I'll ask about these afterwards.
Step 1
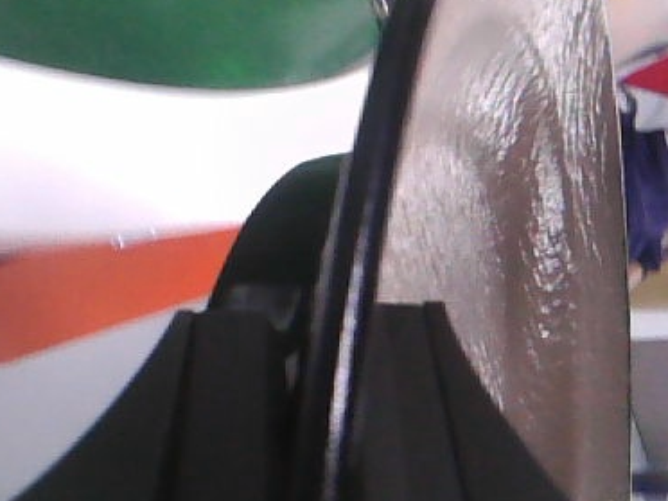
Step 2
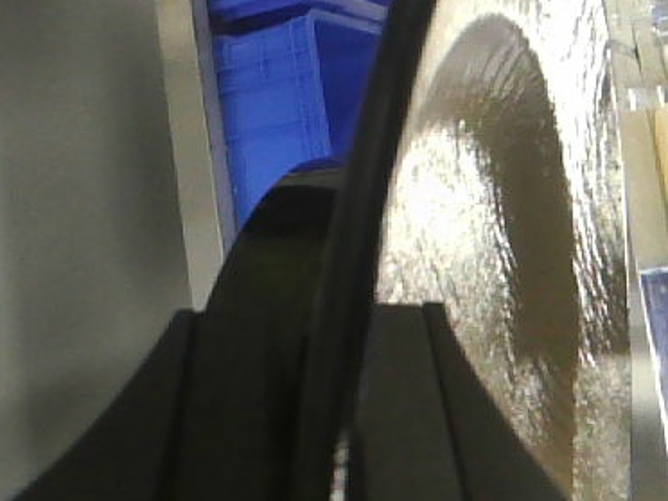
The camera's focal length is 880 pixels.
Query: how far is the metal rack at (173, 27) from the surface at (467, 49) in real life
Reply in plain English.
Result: About 94.4 cm.
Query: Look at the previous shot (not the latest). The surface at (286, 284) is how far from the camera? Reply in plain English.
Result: Looks like 11.9 cm.
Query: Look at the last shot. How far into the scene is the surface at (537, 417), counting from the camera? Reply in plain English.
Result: Roughly 22.9 cm.
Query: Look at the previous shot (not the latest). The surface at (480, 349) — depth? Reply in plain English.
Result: I'd estimate 20.1 cm.
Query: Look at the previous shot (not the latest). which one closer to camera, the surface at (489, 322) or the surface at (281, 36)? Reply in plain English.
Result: I'd say the surface at (489, 322).
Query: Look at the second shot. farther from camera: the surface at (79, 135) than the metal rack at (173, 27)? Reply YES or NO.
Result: YES
